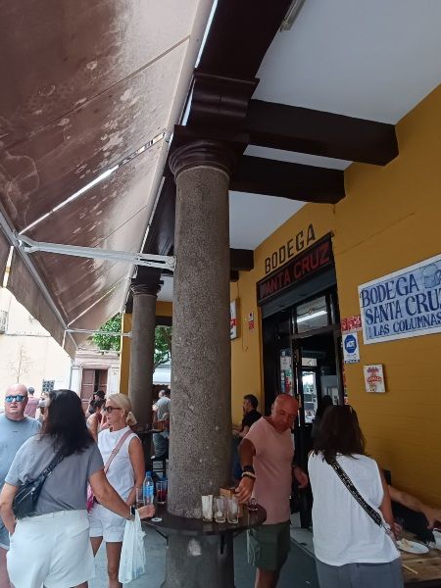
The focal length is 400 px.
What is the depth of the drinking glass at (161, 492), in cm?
306.2
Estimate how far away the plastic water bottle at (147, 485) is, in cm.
291.8
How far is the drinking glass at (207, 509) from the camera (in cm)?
257.0
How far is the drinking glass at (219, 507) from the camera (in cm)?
255.8
